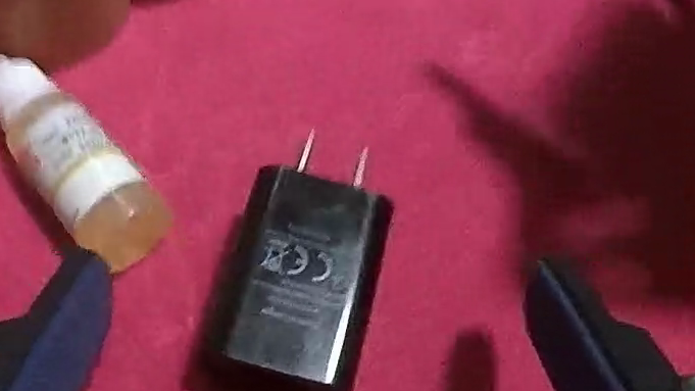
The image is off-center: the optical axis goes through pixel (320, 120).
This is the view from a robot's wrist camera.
Operator: in camera coordinates (x right, y down, z forward), what is the position of the black travel charger? use centimetres.
Robot: -0.3, 3.2, 11.5
